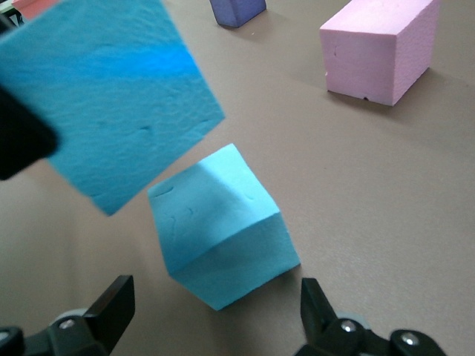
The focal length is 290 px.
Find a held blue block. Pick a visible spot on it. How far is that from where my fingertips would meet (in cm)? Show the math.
Where the fingertips would meet: at (220, 283), depth ≈ 16.4 cm
Held blue block: at (111, 97), depth ≈ 11.0 cm
Forward = object depth - fingertip depth = 11.0 - 16.4 = -5.4 cm
Right of the fingertips ≈ -3.8 cm
Down from the fingertips ≈ -9.1 cm
Total distance = √(forward² + right² + down²) = √((-5.4)² + (-3.8)² + (-9.1)²) = 11.2 cm
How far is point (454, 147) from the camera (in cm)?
19.7
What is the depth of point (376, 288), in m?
0.157
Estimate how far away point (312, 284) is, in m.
0.137
